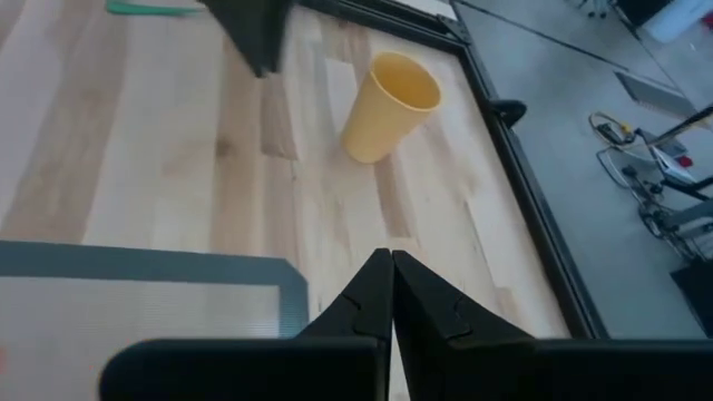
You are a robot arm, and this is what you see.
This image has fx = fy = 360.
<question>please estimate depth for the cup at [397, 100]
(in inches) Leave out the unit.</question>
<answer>13.1</answer>
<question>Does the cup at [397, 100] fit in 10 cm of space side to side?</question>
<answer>yes</answer>
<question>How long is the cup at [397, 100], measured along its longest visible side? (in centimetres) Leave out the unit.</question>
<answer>12.0</answer>
